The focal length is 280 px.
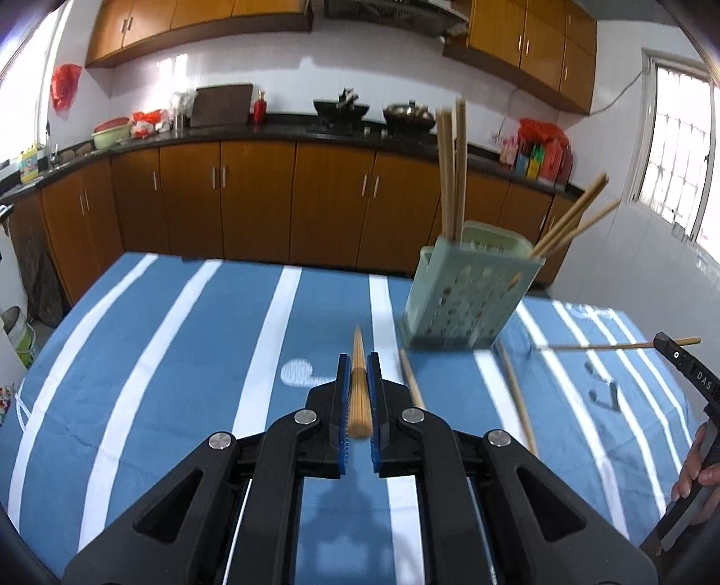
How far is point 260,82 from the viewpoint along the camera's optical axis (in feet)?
4.350

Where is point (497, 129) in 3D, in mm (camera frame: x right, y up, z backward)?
(1035, 1214, -1622)

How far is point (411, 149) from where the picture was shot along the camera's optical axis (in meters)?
1.204

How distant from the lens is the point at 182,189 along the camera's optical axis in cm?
116.4

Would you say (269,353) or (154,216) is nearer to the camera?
(269,353)

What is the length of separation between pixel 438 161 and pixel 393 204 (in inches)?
12.68

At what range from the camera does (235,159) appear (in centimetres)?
112.9

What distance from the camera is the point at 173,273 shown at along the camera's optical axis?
35.5 centimetres

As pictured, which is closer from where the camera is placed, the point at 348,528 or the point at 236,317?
the point at 348,528

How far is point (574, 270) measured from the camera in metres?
1.574

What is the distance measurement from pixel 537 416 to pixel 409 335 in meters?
0.189

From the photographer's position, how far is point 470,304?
0.938ft

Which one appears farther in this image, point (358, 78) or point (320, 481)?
point (358, 78)

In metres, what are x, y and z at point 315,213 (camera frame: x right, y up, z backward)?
(-0.218, 0.398, -1.357)

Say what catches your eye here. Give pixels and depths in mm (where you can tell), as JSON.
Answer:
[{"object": "green perforated holder", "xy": [467, 292], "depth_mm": 274}, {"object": "blue striped tablecloth", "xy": [180, 359], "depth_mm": 245}, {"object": "bamboo chopstick", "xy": [359, 383]}]

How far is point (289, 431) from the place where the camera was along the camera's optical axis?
0.066m

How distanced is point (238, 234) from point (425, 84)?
152.9cm

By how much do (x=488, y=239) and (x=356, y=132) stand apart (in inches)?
49.73
